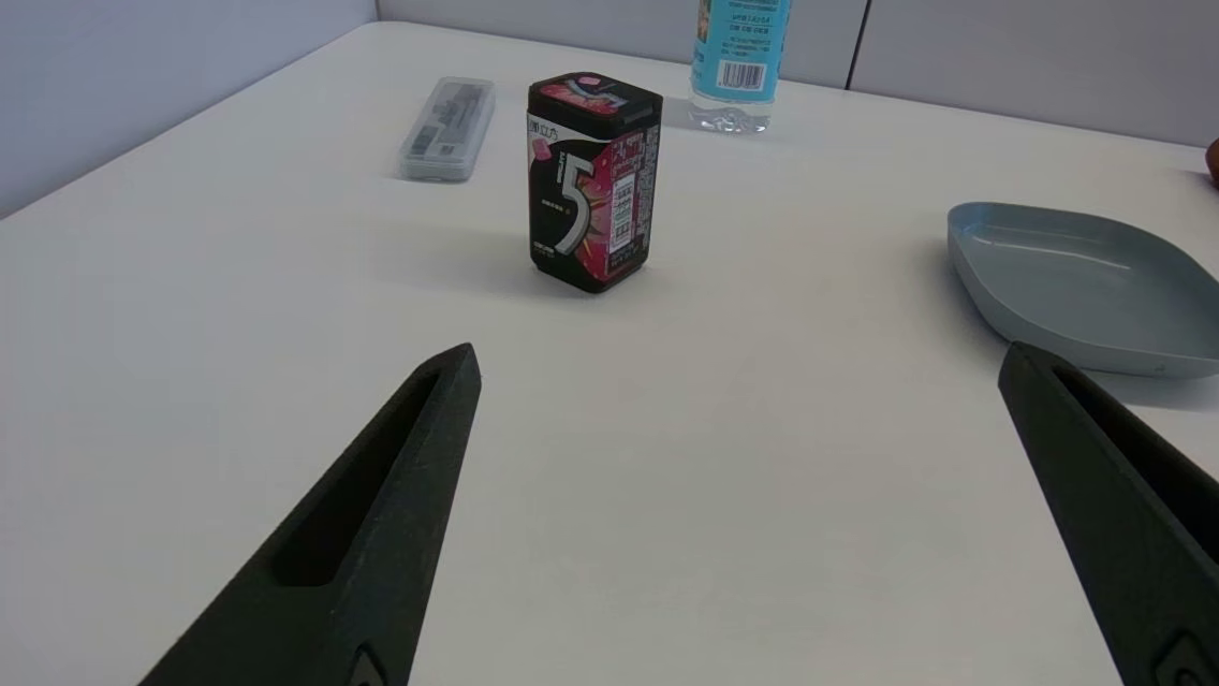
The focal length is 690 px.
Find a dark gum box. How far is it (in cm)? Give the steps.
Location: (592, 179)
Endpoints: (583, 290), (597, 73)
Span in pixels = √((597 - 583)² + (290 - 73)²) = 217 px
Actual span ≈ 8.9 cm
Depth = focal length · actual span / span in pixels = 690 · 8.9 / 217 = 28.3 cm
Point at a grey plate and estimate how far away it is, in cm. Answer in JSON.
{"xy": [1100, 291], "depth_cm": 36.8}
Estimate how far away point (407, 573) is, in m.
0.086
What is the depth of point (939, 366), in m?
0.303
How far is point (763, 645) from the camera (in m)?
0.192
